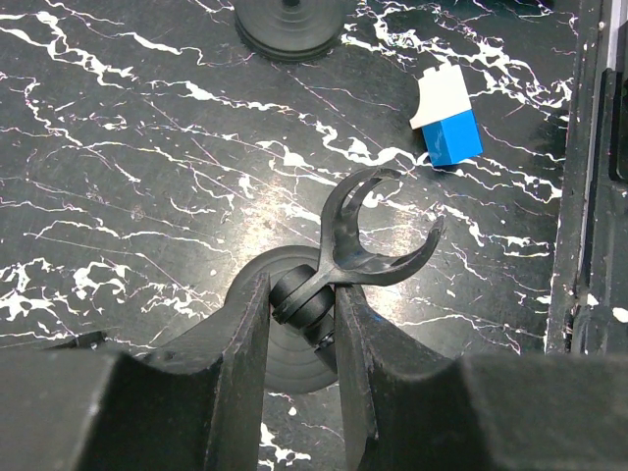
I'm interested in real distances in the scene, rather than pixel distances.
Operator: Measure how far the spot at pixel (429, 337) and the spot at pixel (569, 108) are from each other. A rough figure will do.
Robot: 11 in
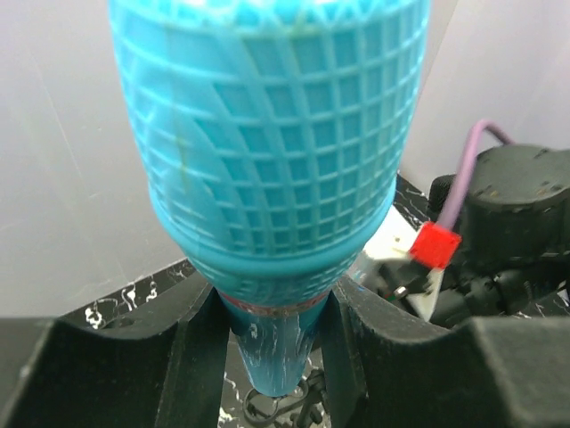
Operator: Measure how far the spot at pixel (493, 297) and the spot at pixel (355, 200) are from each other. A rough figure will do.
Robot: 9 in
